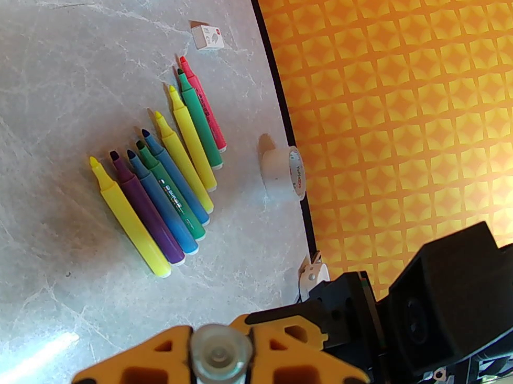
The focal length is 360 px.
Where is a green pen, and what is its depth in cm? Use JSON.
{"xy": [146, 157], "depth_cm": 30.4}
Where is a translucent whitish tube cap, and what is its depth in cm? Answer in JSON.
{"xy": [221, 352], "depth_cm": 7.7}
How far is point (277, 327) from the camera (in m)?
0.15
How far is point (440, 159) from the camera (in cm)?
63.2
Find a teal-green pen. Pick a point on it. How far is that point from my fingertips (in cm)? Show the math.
Where the fingertips would meet: at (192, 325), depth: about 9.2 cm
Teal-green pen: at (188, 96), depth: about 37.6 cm
Forward = object depth - fingertip depth = 37.6 - 9.2 = 28.4 cm
Right of the fingertips: about -1.9 cm
Down from the fingertips: about -11.8 cm
Distance = sqrt(forward^2 + right^2 + down^2) = sqrt(28.4^2 + (-1.9)^2 + (-11.8)^2) = 30.8 cm
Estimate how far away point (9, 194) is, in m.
0.19
